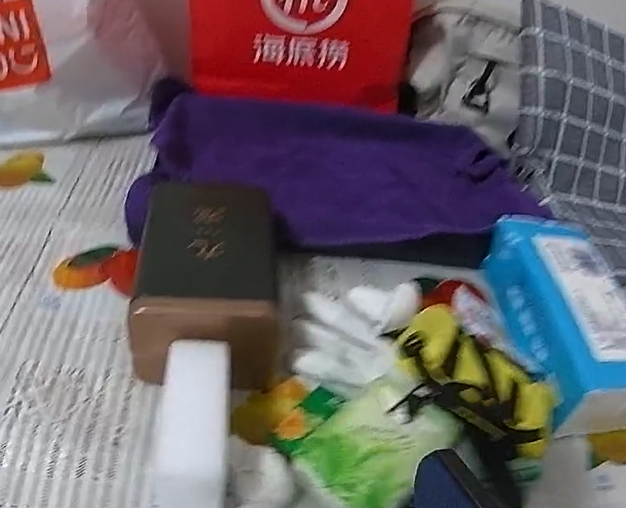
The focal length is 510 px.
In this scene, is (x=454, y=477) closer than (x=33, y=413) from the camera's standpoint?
Yes

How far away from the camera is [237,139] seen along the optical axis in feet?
1.650

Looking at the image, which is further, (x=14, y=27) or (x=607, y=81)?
(x=607, y=81)

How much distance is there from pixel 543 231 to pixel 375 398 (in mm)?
203

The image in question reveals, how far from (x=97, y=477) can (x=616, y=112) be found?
62.5 centimetres

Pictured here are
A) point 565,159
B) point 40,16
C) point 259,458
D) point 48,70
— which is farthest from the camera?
point 565,159

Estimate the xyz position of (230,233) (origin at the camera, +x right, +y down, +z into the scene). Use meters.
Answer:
(-0.048, -0.012, 0.294)

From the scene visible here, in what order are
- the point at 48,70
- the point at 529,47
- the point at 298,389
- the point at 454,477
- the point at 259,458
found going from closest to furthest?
1. the point at 454,477
2. the point at 259,458
3. the point at 298,389
4. the point at 48,70
5. the point at 529,47

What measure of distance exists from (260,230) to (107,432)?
0.146 metres

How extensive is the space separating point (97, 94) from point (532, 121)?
1.422 ft

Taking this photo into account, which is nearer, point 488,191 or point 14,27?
point 14,27

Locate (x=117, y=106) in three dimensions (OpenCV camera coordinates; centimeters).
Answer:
(-18.5, -14.9, 46.0)

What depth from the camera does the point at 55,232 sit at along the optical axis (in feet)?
1.196

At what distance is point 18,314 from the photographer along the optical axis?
0.296m

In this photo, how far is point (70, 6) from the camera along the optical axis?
1.178ft

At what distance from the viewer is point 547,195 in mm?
472

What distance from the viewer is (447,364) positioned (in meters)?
0.266

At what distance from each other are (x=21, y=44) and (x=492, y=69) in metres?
0.480

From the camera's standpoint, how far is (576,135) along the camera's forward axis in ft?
1.648

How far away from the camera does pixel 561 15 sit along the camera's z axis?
18.40 inches

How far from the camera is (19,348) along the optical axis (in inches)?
10.84

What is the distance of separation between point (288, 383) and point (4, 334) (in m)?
0.186

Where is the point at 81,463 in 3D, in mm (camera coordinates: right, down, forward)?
(-117, 109, 227)
